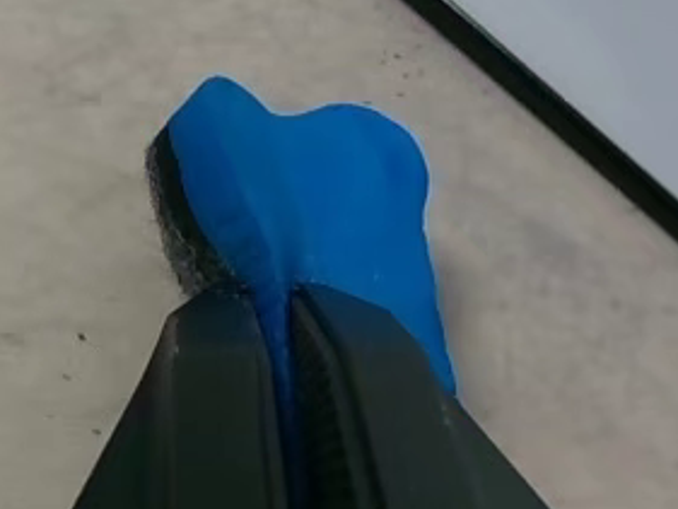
> Is the spot at (396, 148) set back farther from the camera than the spot at (522, 295)? Answer yes or no.
No.
> Depth estimate for the spot at (408, 114), please.
Approximately 0.18 m.
> Depth to the spot at (189, 133), please.
Approximately 0.11 m.
> Between the spot at (358, 428) and the spot at (117, 230), what's closest to the camera?
The spot at (358, 428).
> How far back from the lens is the spot at (290, 73)?
Approximately 0.17 m.
